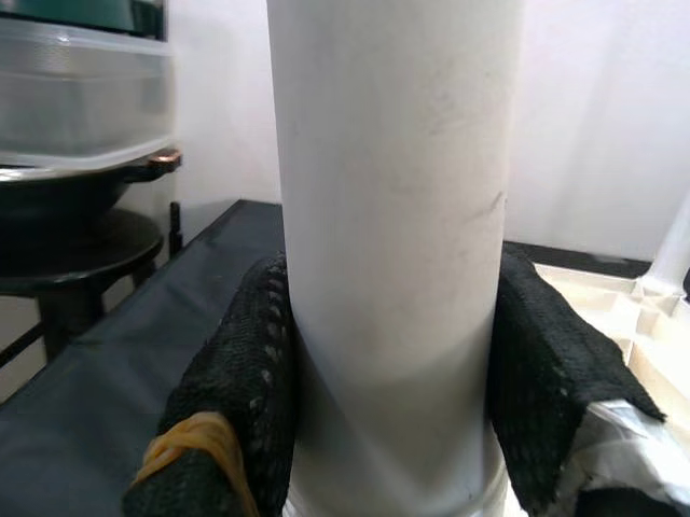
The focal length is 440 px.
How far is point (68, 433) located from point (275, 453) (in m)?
0.267

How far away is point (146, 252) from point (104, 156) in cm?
16.1

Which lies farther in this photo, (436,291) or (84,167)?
(84,167)

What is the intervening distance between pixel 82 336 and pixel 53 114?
292mm

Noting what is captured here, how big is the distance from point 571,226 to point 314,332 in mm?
841

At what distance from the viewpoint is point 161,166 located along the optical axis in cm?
60.7

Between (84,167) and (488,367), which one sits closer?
(488,367)

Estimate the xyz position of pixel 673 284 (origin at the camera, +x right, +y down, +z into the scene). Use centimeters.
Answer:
(42.6, 4.1, 55.7)

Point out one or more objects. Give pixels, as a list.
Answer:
- yellow band (199,442)

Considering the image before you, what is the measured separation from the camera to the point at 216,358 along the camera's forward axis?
6.0 centimetres

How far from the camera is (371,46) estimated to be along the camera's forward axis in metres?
0.052

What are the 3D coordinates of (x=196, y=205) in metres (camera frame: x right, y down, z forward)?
(-0.272, -0.089, 0.814)

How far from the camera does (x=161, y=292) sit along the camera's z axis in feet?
1.468

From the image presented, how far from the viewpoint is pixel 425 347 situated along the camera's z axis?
0.207 ft

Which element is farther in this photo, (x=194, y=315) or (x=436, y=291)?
(x=194, y=315)

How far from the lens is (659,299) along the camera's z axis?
549mm

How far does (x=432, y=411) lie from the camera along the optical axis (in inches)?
2.68

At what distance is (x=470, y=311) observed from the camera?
0.065 metres
